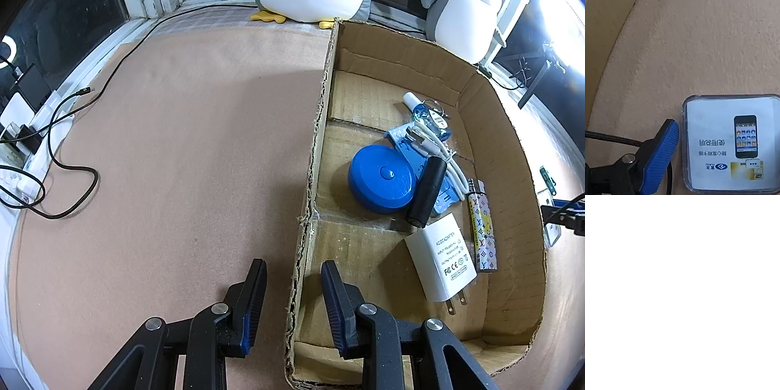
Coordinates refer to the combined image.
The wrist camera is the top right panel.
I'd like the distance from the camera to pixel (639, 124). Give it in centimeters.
16.4cm

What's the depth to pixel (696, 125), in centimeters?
11.9cm

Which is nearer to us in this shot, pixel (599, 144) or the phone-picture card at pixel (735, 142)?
the phone-picture card at pixel (735, 142)

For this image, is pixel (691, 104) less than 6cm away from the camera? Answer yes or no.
no

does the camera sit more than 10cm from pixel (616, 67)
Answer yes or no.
yes

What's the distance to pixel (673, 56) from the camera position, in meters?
0.157m

